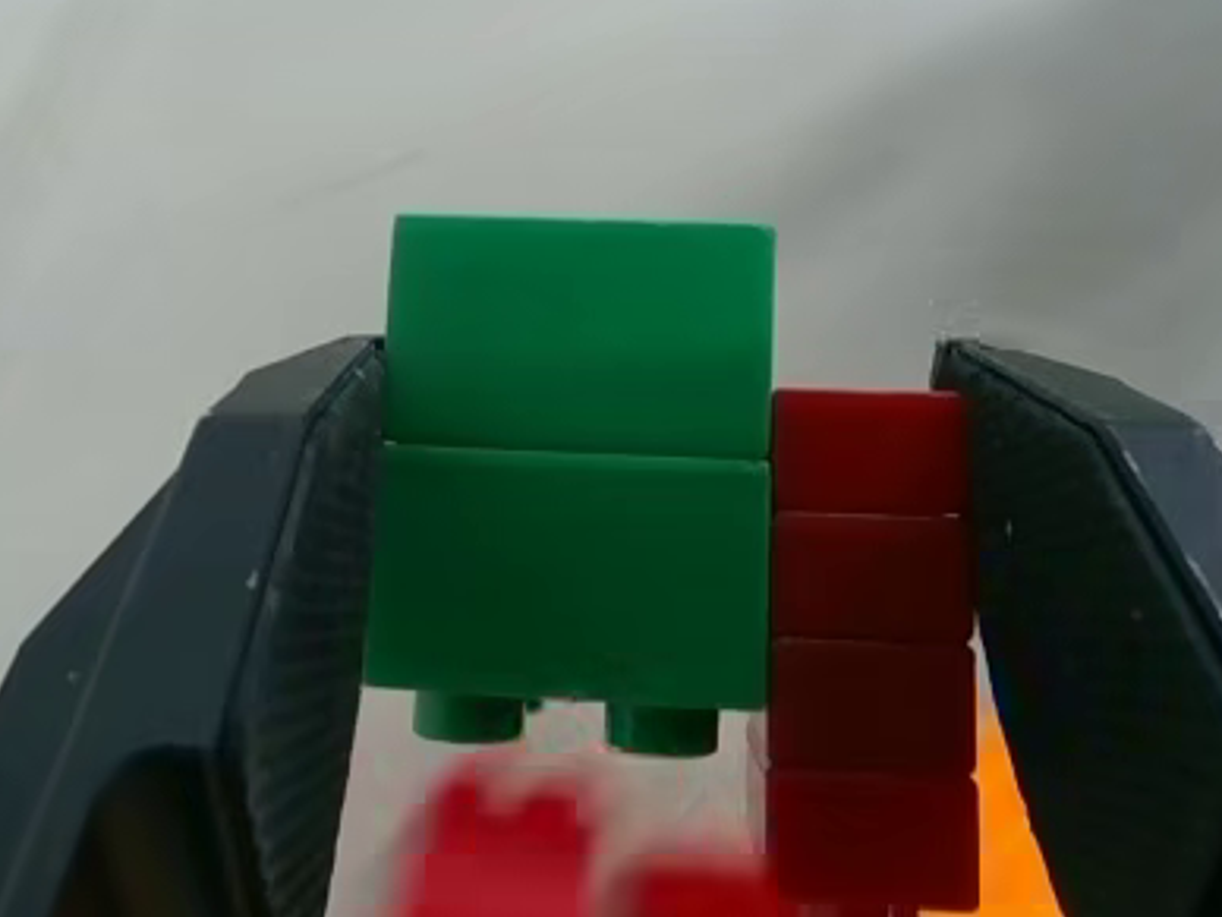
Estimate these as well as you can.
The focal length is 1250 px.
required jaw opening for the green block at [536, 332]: 19 mm
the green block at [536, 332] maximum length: 31 mm
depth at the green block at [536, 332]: 100 mm
